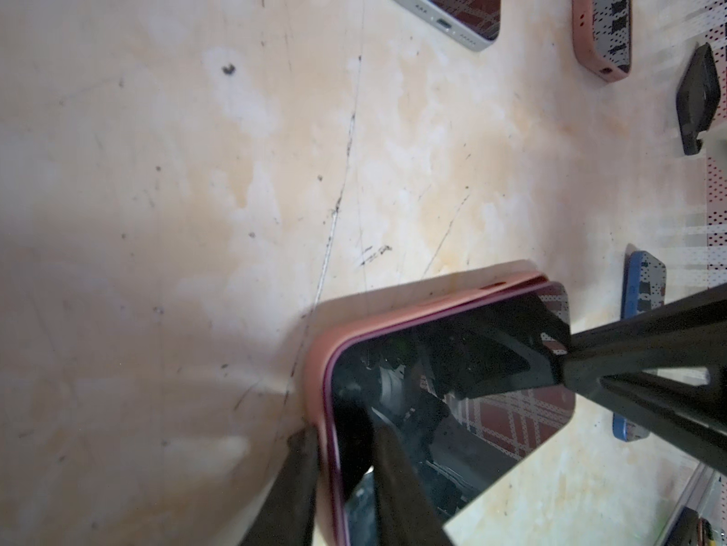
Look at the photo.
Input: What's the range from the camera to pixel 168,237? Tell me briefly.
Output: The range from the camera to pixel 168,237 is 77 mm.
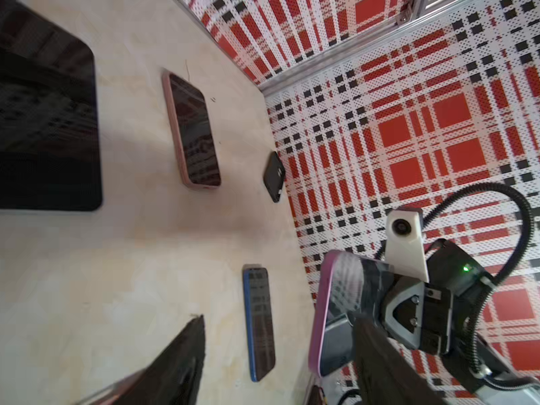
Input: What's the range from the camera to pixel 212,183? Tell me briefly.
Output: The range from the camera to pixel 212,183 is 334 mm.
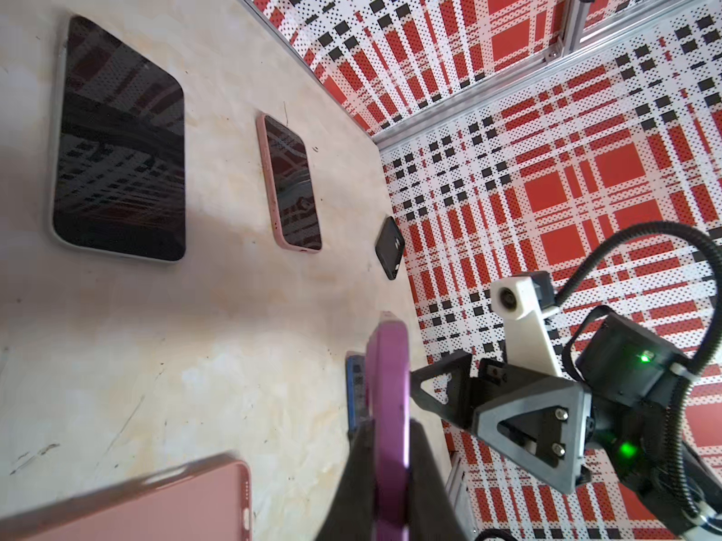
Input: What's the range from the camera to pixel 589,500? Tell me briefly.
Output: The range from the camera to pixel 589,500 is 558 mm.
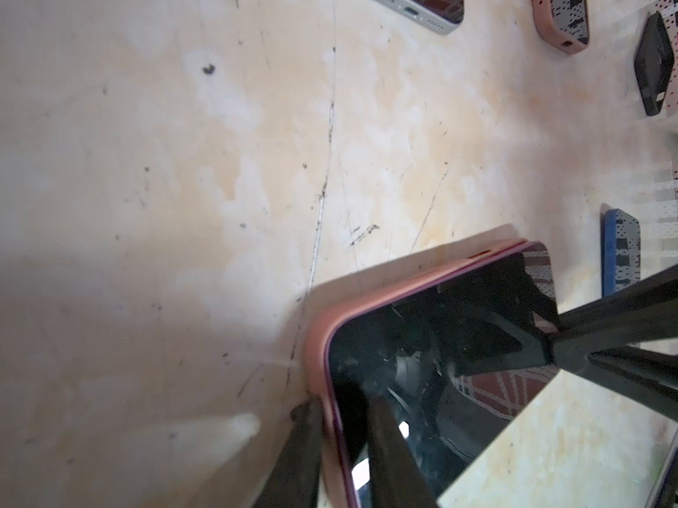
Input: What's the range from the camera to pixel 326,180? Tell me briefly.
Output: The range from the camera to pixel 326,180 is 108 mm.
